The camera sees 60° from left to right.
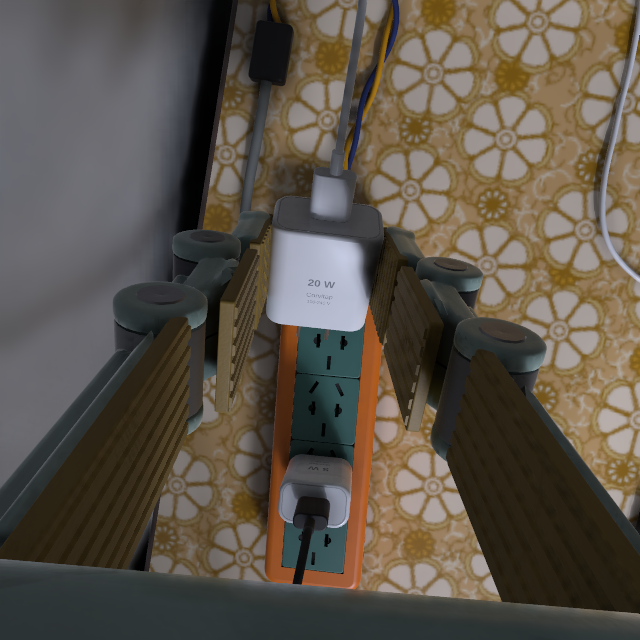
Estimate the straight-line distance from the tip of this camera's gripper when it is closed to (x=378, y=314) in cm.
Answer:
2.4

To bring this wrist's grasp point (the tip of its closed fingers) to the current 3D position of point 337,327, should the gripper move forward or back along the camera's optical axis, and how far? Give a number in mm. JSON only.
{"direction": "forward", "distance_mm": 28}

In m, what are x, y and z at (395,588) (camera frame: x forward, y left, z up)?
(0.328, -0.045, -0.160)

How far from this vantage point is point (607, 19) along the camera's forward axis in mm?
287

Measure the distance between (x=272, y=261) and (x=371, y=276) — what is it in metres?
0.04

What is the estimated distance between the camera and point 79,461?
2.91 inches

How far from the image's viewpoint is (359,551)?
29.8 cm

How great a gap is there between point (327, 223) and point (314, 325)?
45 millimetres

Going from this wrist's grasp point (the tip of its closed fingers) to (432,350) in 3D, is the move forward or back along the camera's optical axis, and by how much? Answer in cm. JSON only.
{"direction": "back", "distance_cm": 6.4}

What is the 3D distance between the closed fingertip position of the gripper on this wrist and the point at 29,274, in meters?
0.11

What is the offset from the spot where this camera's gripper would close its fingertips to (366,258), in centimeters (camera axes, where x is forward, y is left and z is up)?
(0.5, -1.6, 0.8)

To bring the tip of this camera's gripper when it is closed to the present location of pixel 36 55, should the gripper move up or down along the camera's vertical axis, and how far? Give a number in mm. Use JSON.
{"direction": "up", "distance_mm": 74}

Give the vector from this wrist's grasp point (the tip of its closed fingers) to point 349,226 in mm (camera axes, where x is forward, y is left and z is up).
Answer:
(6, -10, 20)

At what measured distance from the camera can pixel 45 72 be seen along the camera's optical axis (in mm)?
190

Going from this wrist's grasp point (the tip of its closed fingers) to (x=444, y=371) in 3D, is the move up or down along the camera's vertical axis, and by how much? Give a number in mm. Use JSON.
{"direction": "down", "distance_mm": 28}

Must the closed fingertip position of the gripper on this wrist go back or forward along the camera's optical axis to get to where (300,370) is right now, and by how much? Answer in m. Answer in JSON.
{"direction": "forward", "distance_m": 0.091}

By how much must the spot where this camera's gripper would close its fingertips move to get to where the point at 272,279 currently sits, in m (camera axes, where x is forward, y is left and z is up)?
(0.016, 0.020, 0.001)

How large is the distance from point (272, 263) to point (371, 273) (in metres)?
0.04

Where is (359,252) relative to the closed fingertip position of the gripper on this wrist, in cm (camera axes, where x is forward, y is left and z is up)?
(0.3, -1.3, 1.0)

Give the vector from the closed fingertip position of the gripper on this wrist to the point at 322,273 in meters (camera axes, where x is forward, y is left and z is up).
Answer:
(0.010, 0.000, 0.003)
